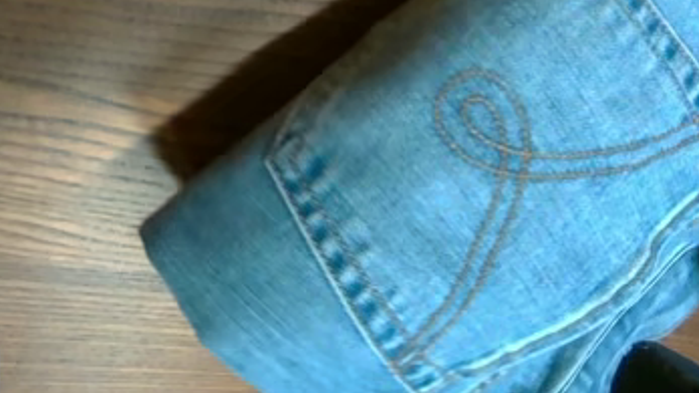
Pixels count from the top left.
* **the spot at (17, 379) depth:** 25.9 cm.
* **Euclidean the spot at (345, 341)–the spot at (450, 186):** 5.5 cm.
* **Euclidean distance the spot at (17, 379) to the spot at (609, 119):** 23.9 cm.
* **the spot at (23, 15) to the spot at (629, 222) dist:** 19.9 cm.
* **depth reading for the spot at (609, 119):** 20.3 cm.
